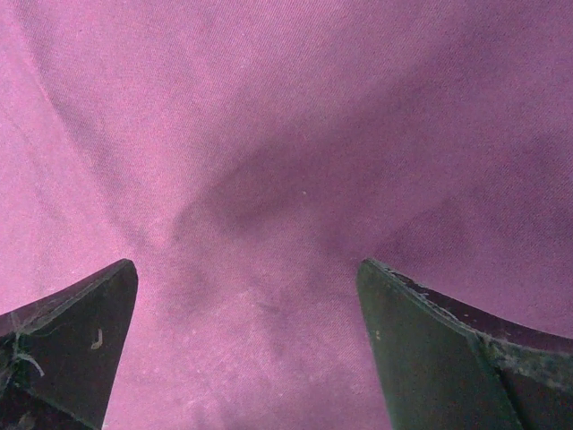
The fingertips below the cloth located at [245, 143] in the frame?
Yes.

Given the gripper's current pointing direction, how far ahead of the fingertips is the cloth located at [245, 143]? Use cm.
Close to 4.1 cm.

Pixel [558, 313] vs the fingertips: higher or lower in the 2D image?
Pixel [558, 313] is lower in the 2D image.

